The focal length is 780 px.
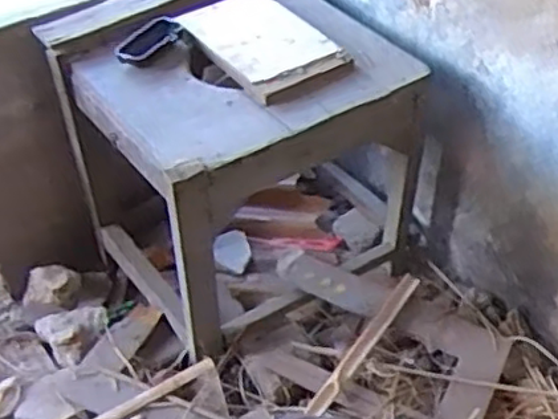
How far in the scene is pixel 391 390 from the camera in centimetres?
117.0

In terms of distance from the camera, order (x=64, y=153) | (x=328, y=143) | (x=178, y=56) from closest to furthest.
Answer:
1. (x=328, y=143)
2. (x=178, y=56)
3. (x=64, y=153)

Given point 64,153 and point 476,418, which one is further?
point 64,153

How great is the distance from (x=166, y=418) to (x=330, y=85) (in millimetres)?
539

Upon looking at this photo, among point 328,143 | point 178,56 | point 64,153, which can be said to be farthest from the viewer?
point 64,153

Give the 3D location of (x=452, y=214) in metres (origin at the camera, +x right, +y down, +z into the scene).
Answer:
(0.293, 0.008, 1.305)

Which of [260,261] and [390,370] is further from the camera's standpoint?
[260,261]

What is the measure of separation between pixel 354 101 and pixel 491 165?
10.21 inches

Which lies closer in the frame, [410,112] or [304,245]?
[410,112]

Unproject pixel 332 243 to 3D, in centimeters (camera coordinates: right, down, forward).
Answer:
(10.0, 6.3, 146.7)

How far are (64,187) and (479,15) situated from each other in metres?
0.756

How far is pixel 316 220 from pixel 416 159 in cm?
29.2

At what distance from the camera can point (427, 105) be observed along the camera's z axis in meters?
1.119

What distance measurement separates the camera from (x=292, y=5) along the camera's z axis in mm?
1241

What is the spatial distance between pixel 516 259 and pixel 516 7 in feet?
1.398

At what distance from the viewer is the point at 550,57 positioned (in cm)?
98.1

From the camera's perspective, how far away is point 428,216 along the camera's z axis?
1378 millimetres

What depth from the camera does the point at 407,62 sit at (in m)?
1.118

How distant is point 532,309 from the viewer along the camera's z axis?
1251 millimetres

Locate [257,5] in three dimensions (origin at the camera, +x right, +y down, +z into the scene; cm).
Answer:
(-3.3, -31.6, 121.5)

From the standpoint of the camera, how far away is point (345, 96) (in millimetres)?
1068

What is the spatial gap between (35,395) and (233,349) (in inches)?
12.05

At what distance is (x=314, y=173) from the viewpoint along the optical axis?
4.881 feet
